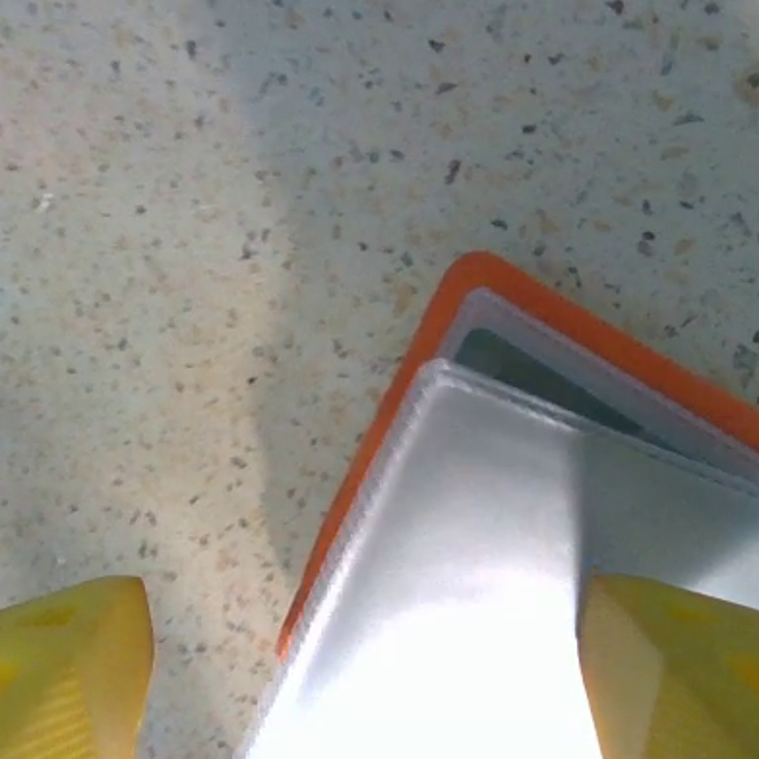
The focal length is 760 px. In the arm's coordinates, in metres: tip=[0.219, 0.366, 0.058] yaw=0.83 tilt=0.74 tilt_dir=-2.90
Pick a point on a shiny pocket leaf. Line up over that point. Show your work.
Shiny pocket leaf: pixel (486, 576)
Where the gripper would land: (448, 565)
Gap right in the picture ≈ 0.005 m
Gap up in the picture ≈ -0.001 m
Picture right, in the arm's axes = (cos(yaw), sin(yaw)) = (cos(0.83), sin(0.83)) = (0.675, 0.738)
Picture up, in the arm's axes = (-sin(yaw), cos(yaw)) = (-0.738, 0.675)
Move = gap right × picture right + gap up × picture up = 0.005 × (0.675, 0.738) + (-0.001) × (-0.738, 0.675) = (0.004, 0.003) m
Goal = tip + move = (0.219, 0.366) + (0.004, 0.003) = (0.223, 0.369) m
Distance to move = √(0.004² + 0.003²) = 0.005 m
Lined up already (within 0.02 m)? 0.005 < 0.02, so yes
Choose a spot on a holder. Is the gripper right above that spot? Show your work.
Holder: pixel (525, 297)
Where the gripper would land: (448, 565)
Gap right in the picture ≈ 0.001 m
Gap up in the picture ≈ 0.037 m
Picture right, in the arm's axes = (cos(yaw), sin(yaw)) = (cos(0.83), sin(0.83)) = (0.675, 0.738)
Picture up, in the arm's axes = (-sin(yaw), cos(yaw)) = (-0.738, 0.675)
Move = gap right × picture right + gap up × picture up = 0.001 × (0.675, 0.738) + 0.037 × (-0.738, 0.675) = (-0.027, 0.026) m
Goal = tip + move = (0.219, 0.366) + (-0.027, 0.026) = (0.192, 0.392) m
Distance to move = √((-0.027)² + 0.026²) = 0.037 m
Lined up (within 0.02 m)? 0.037 ≥ 0.02, so no
